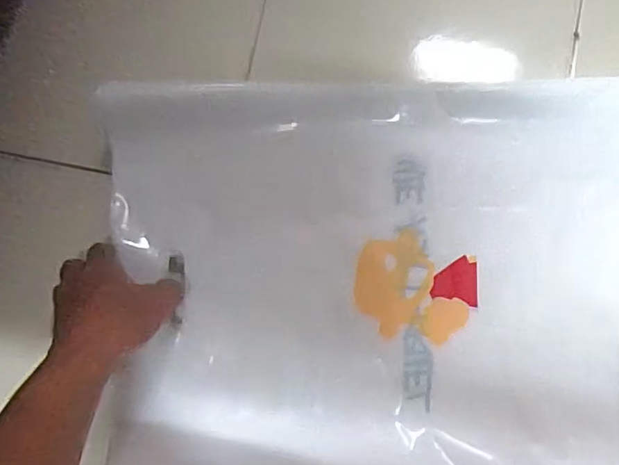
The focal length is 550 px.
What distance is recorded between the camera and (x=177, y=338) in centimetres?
47.0

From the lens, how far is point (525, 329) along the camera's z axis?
0.458 meters

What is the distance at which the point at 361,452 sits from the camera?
452 millimetres

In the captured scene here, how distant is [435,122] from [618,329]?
0.797ft

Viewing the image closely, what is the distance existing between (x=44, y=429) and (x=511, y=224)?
1.263 ft

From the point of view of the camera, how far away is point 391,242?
18.96 inches

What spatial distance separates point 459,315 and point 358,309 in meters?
0.088

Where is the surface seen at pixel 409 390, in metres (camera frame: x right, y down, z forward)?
(0.088, 0.136, 0.456)

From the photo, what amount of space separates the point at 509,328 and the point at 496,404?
67mm

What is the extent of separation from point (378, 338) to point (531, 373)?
0.446 feet

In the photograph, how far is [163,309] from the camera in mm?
466

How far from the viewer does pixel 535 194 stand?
482 mm

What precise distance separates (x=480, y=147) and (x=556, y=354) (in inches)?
7.74

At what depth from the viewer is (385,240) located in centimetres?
48.2

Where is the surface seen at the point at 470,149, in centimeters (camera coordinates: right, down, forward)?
(14.8, -7.3, 49.1)

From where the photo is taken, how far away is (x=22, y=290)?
668 millimetres

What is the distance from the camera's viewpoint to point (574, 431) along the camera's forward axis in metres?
0.425

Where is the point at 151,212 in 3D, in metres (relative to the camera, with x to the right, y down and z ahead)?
(-0.129, -0.014, 0.499)
